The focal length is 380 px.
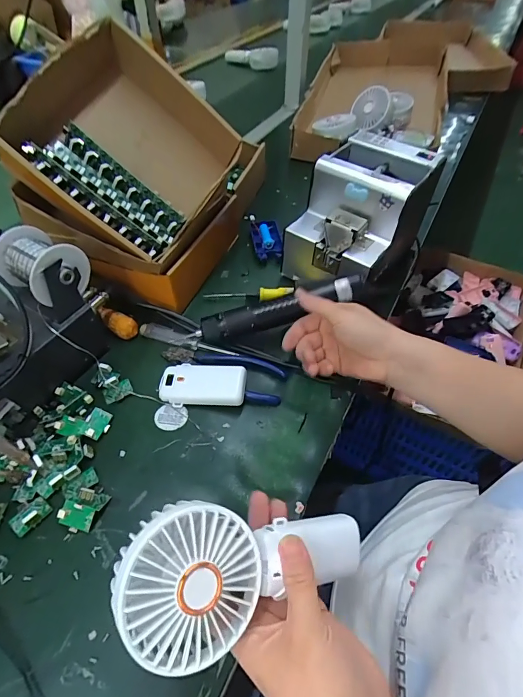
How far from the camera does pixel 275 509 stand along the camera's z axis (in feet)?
0.997

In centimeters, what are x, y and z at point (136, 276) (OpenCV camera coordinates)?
(-15.1, -8.8, 46.5)

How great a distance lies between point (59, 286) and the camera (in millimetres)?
381

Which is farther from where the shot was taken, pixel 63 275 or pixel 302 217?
pixel 302 217

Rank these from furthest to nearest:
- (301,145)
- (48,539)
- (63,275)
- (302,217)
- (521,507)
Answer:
(301,145)
(302,217)
(63,275)
(48,539)
(521,507)

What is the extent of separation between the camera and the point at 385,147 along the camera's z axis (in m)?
0.498

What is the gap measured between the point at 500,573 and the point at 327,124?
823 mm

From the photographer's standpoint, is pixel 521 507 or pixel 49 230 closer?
pixel 521 507

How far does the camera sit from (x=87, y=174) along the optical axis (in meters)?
0.431

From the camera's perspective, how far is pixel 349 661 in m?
0.229

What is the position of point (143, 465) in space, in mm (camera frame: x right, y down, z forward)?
(-116, 116, 378)

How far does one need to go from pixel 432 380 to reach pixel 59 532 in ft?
1.260

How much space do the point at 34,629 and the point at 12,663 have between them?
2.2 cm

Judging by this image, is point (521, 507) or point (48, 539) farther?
point (48, 539)

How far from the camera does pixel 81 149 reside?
0.435m

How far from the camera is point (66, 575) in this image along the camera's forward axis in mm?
318

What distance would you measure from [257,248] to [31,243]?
302mm

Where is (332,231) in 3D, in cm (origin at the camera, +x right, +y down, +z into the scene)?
(8.7, -14.4, 47.1)

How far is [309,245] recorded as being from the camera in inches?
19.01

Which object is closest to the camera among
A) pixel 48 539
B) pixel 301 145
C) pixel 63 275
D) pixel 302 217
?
pixel 48 539

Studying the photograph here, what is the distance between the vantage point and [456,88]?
1.054 meters

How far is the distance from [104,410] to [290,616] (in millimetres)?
272

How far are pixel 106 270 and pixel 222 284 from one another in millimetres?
153
